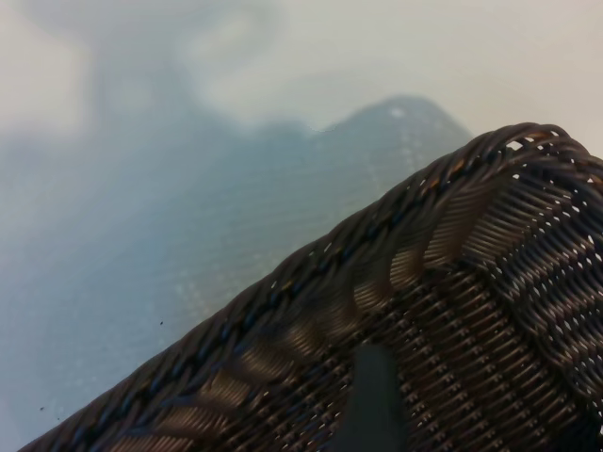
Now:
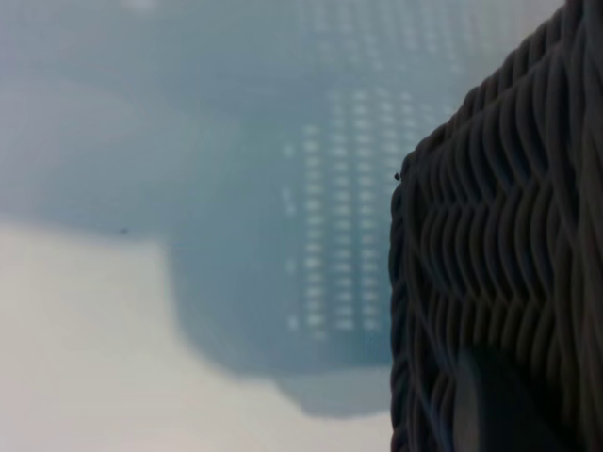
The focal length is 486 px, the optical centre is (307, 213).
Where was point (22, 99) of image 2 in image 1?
[61, 221]
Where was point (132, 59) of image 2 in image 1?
[124, 169]
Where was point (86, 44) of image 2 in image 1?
[92, 170]
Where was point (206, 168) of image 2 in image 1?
[196, 229]
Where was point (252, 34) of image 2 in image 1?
[204, 118]
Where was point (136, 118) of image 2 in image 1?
[137, 209]
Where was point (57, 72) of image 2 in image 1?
[78, 196]
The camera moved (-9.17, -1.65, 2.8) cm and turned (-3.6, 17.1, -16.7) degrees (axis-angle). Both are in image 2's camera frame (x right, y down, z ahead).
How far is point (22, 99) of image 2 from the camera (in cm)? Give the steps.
In image 1: (61, 221)
Lens distortion: small
Without the rotation = (61, 221) rotated by (3.6, -17.1, 16.7) degrees = (-146, 76)
Shift in x = -146 − 22 = -168 px
Pixels from centre = -146 − 307 = -453 px
Depth = (focal length × move right − pixels from centre × move ahead) / shift = (486 × (-9.17) − (-453) × 2.8) / (-168) = (-4456.62 − (-1268.4)) / (-168) = -3188.22 / (-168) = 19.0 cm
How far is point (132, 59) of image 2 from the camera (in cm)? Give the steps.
In image 1: (124, 169)
Lens distortion: small
Without the rotation = (124, 169) rotated by (3.6, -17.1, 16.7) degrees = (-39, 43)
Shift in x = -39 − 132 = -171 px
Pixels from centre = -39 − 307 = -346 px
Depth = (focal length × move right − pixels from centre × move ahead) / shift = (486 × (-9.17) − (-346) × 2.8) / (-171) = (-4456.62 − (-968.8)) / (-171) = -3487.82 / (-171) = 20.4 cm
